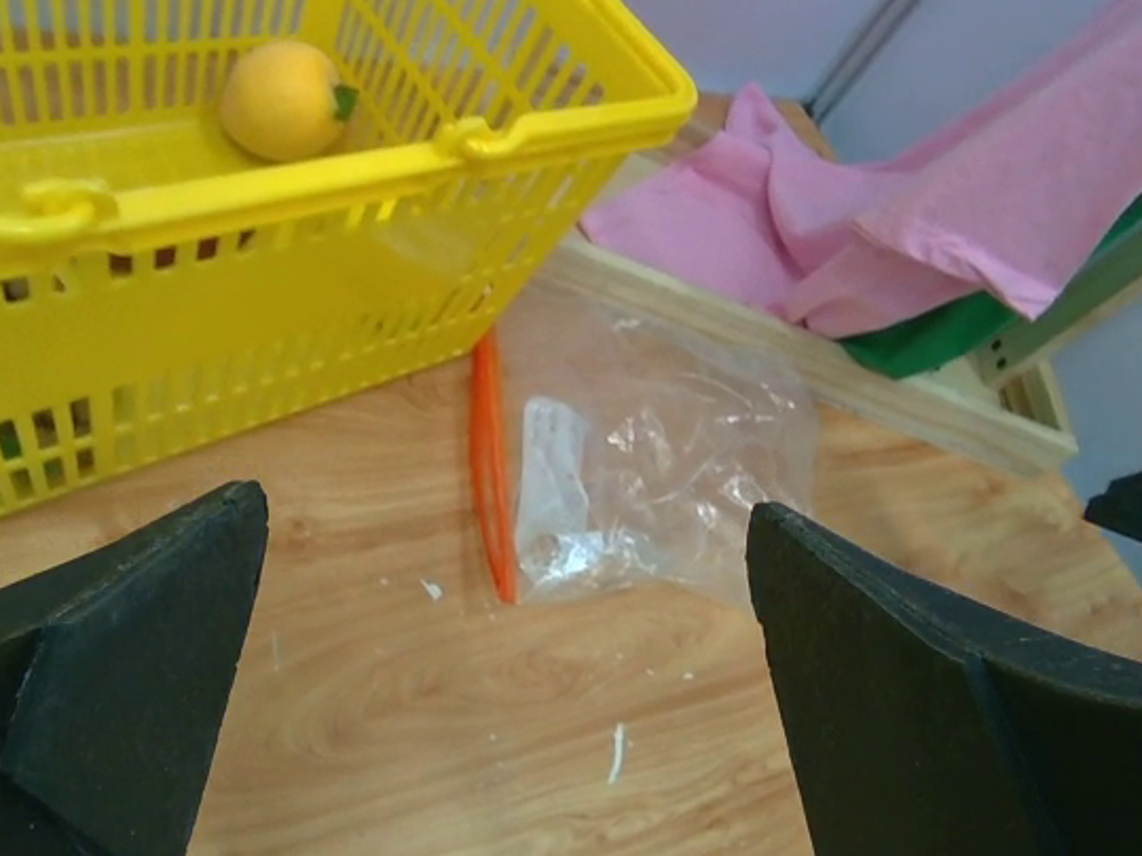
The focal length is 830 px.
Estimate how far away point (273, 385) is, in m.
0.44
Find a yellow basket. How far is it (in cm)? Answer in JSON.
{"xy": [104, 294], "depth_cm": 29.0}
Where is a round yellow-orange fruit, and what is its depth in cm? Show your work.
Position in the image: (288, 100)
Edges: (230, 79), (344, 125)
Apparent size = sqrt((344 - 230)^2 + (125 - 79)^2) = 123 px
True size: about 8.1 cm
Distance = focal length * true size / apparent size = 830 * 8.1 / 123 = 54.7 cm
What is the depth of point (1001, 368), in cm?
76.9
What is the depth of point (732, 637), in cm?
52.9
